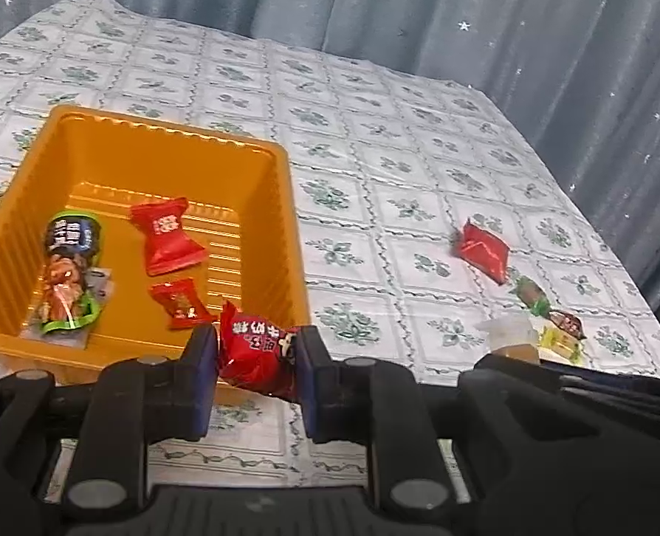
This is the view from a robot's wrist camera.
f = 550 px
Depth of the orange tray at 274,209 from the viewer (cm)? 44.3
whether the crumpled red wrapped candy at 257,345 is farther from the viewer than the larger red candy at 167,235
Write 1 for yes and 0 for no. 0
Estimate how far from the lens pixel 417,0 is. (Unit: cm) 94.8
